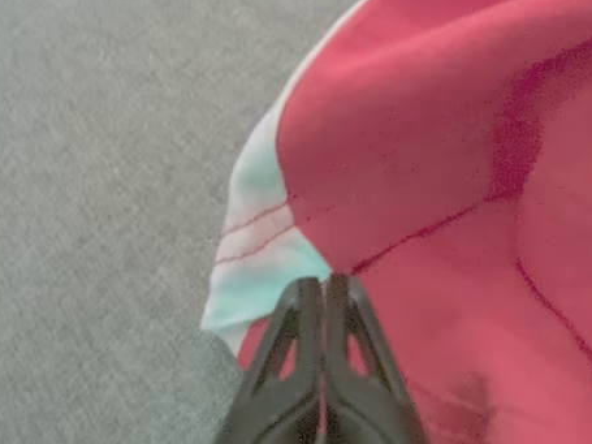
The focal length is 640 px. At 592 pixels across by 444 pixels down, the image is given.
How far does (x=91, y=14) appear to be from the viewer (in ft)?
0.719

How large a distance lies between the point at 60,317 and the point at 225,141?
59 mm

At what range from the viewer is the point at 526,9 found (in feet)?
0.290

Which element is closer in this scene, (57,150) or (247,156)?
(247,156)

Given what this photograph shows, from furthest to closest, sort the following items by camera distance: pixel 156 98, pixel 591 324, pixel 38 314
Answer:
pixel 156 98
pixel 38 314
pixel 591 324

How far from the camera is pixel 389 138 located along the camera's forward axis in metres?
0.104

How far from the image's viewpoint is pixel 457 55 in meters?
0.093

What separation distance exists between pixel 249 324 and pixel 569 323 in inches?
2.28

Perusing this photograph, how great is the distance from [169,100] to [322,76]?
85 millimetres

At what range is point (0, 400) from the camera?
154 millimetres

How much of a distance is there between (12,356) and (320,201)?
0.309ft

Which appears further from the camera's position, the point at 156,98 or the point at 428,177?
the point at 156,98

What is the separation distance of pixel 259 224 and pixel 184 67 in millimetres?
85

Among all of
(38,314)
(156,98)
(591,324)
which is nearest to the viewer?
(591,324)

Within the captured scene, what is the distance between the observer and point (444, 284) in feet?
0.368

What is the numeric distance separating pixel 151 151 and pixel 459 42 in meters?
0.101

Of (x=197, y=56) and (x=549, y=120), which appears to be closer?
(x=549, y=120)

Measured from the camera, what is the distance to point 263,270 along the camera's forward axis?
0.395 feet

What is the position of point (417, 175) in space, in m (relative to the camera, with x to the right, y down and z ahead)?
(0.021, -0.008, 0.111)

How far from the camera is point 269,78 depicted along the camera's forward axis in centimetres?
17.1

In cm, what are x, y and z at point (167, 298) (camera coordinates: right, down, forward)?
(-2.9, 1.7, 14.6)

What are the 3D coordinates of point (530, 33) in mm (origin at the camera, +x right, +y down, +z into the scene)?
(32, -26, 89)

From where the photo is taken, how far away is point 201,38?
0.191 meters
